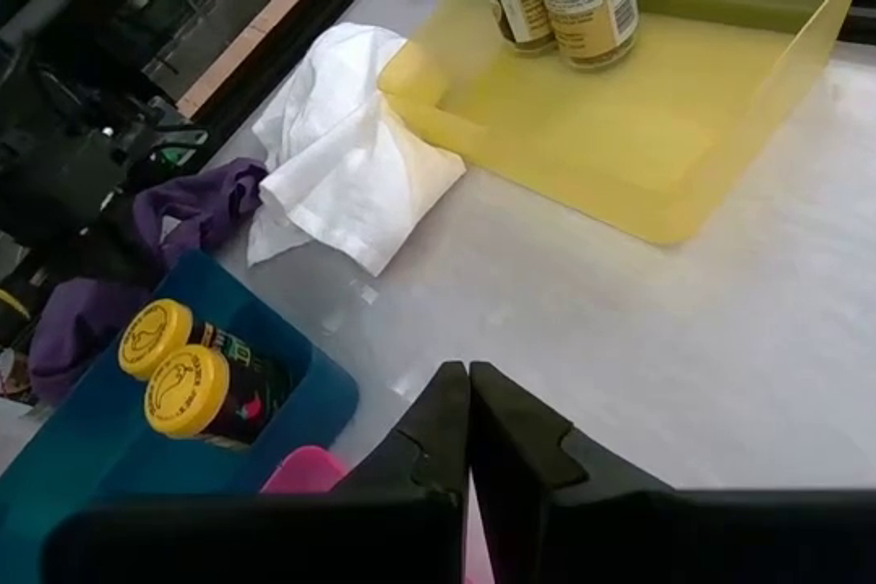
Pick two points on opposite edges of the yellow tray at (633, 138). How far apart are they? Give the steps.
True span ≈ 24.1 cm
Edge pixels: (406, 121), (781, 121)
Apparent span = 781 - 406 = 375 px
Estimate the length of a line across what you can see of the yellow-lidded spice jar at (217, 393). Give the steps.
True span ≈ 4.5 cm
Edge pixels: (206, 441), (226, 359)
Apparent span = √((226 - 206)² + (441 - 359)²) = 84 px
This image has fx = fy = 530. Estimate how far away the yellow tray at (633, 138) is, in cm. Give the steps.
Depth = focal length × true span / apparent span = 530 × 24.1 / 375 = 34.1 cm
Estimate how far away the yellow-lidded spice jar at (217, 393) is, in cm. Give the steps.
Depth = focal length × true span / apparent span = 530 × 4.5 / 84 = 28.4 cm
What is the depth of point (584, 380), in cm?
30.0
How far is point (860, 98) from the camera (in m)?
0.303
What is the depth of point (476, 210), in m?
0.394
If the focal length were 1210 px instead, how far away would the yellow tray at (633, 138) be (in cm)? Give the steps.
Depth = focal length × true span / apparent span = 1210 × 24.1 / 375 = 77.8 cm
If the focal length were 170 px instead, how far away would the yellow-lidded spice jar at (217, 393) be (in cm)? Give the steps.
Depth = focal length × true span / apparent span = 170 × 4.5 / 84 = 9.1 cm
